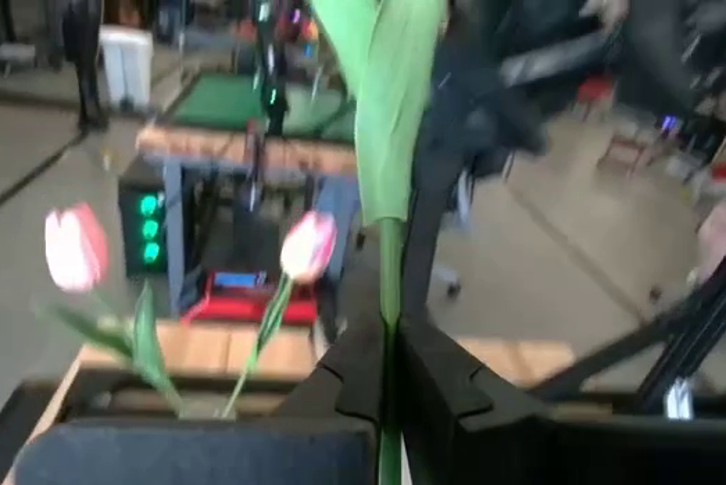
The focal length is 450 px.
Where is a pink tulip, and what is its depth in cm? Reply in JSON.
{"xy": [75, 242], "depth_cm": 26.3}
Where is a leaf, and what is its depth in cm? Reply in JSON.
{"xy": [103, 335], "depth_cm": 31.1}
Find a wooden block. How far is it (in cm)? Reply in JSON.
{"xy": [285, 363], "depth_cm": 62.9}
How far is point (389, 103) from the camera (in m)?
0.109
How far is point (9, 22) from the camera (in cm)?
447.9
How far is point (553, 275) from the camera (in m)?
2.739
